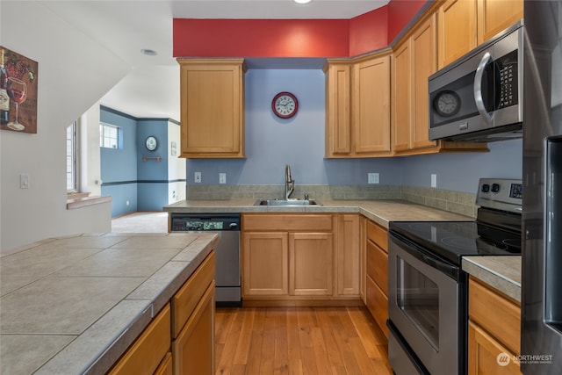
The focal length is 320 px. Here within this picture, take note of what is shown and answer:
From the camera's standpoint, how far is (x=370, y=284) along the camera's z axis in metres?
2.51

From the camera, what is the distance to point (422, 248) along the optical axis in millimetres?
1512

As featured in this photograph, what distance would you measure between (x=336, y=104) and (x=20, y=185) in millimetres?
2855

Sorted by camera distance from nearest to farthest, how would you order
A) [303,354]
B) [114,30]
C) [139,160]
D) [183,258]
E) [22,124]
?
[183,258], [303,354], [22,124], [114,30], [139,160]

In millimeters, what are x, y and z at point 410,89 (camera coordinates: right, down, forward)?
(979, -743, 2445)

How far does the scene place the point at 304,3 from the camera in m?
2.75

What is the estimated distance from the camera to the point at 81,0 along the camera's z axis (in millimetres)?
2723

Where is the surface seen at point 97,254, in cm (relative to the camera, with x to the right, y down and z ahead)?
(-65, 24, 114)

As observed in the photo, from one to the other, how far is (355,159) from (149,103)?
5.23 metres

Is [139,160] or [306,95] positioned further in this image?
[139,160]

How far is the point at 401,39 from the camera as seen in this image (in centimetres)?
259

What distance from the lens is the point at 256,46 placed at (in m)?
3.03

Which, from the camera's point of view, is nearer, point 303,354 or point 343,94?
point 303,354

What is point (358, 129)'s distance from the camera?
3018 millimetres

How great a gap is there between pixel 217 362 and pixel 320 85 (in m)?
2.69

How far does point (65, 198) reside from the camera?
337 centimetres

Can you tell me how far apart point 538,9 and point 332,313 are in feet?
8.32

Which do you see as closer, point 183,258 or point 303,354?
point 183,258

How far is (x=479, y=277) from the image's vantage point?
1.10 metres

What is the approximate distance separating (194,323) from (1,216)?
235 cm

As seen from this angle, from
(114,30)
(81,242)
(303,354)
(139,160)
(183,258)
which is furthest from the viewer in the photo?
(139,160)

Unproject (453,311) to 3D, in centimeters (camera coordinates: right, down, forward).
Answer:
(66, 47, 123)

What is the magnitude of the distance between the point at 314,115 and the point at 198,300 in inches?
102
